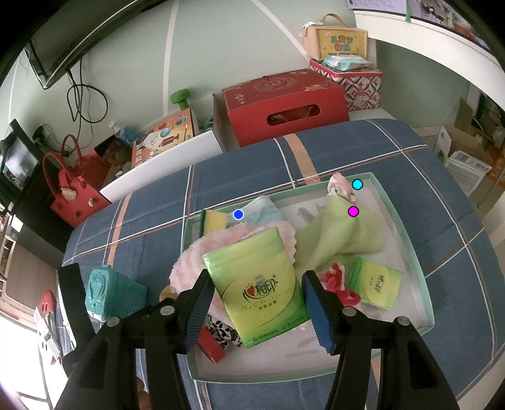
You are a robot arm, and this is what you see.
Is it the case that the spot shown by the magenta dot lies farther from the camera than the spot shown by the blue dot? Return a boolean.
false

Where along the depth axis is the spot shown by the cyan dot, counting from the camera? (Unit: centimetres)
The camera is 26.3 centimetres from the spot shown by the cyan dot.

